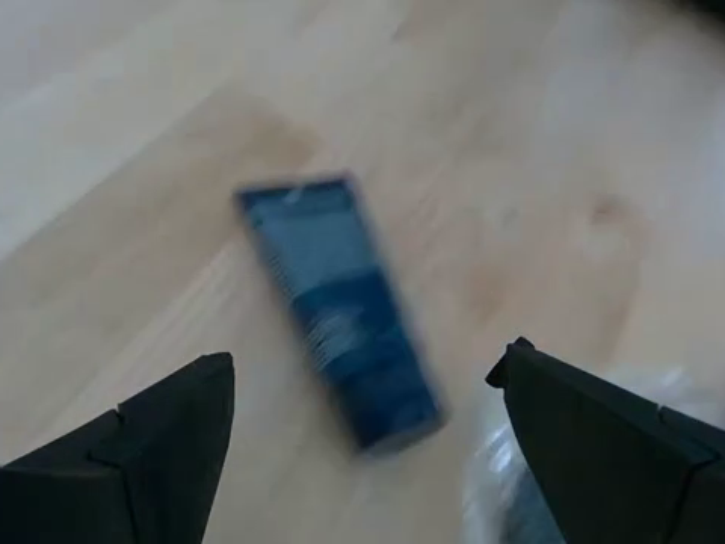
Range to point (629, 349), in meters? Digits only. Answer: 0.196
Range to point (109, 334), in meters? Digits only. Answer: 0.139
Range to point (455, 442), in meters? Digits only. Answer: 0.158
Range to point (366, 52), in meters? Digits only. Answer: 0.231
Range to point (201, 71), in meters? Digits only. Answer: 0.196
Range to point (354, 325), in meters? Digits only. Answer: 0.144
